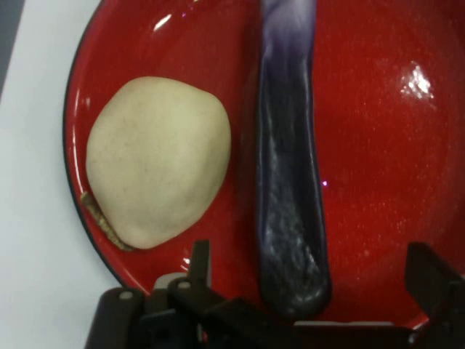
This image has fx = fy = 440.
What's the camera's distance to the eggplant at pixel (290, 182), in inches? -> From the lens, the eggplant at pixel (290, 182) is about 8.6 in away.
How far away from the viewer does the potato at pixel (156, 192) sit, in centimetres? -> The estimated depth of the potato at pixel (156, 192) from the camera is 20.8 cm.
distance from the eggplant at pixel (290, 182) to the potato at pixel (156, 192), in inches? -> The straight-line distance between the eggplant at pixel (290, 182) and the potato at pixel (156, 192) is 2.6 in.
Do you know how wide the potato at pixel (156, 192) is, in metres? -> The width across the potato at pixel (156, 192) works out to 0.072 m.
